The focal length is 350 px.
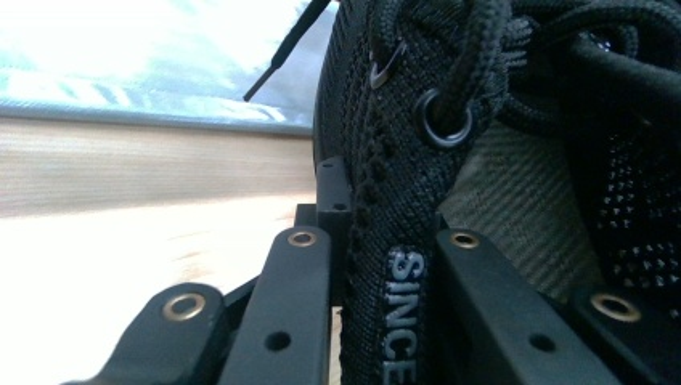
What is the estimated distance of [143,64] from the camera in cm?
22.6

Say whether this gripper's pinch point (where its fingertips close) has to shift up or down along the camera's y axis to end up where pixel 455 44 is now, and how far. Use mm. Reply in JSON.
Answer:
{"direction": "up", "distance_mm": 30}

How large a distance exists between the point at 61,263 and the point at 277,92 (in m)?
0.204

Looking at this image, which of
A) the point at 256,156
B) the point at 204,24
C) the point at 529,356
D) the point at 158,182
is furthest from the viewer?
the point at 204,24

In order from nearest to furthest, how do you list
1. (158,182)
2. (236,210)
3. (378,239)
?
(378,239)
(158,182)
(236,210)

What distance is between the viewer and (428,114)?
0.219 feet

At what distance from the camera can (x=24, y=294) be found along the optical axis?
12.9 cm

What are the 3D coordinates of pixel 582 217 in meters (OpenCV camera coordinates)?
(0.088, 0.009, 0.126)

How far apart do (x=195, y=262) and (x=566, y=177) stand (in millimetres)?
170

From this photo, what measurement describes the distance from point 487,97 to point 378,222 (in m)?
0.032

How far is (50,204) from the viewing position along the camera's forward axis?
5.90 inches

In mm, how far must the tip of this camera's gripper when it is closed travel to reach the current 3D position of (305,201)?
139

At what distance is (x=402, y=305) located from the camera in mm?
71

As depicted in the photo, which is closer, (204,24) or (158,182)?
(158,182)

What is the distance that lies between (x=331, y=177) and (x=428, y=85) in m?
0.043

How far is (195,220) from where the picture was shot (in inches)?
7.35

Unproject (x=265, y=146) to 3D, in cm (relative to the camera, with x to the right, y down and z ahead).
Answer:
(-5.4, -3.3, 25.3)

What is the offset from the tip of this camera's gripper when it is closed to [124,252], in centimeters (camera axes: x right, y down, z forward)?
(-10.8, 2.5, 4.5)

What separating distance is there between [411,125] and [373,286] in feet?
0.110

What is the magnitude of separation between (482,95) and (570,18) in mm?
39

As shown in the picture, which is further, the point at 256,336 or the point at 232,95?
the point at 232,95

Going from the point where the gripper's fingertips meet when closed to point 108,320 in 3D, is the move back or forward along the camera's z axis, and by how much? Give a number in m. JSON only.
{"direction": "forward", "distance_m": 0.028}

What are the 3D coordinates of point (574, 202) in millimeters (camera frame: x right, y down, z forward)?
(90, 4, 133)

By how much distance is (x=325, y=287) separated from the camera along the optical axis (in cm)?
6.4

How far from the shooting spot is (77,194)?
15.9 cm

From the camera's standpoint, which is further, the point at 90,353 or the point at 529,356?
the point at 90,353

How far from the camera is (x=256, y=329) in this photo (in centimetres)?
5.5
